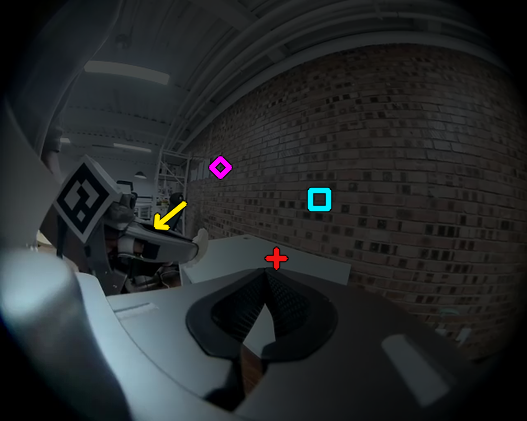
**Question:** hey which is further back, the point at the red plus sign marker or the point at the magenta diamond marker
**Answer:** point at the magenta diamond marker

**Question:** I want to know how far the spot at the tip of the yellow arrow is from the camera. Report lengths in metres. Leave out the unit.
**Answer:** 0.157

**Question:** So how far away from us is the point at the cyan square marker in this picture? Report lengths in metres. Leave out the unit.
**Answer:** 0.693

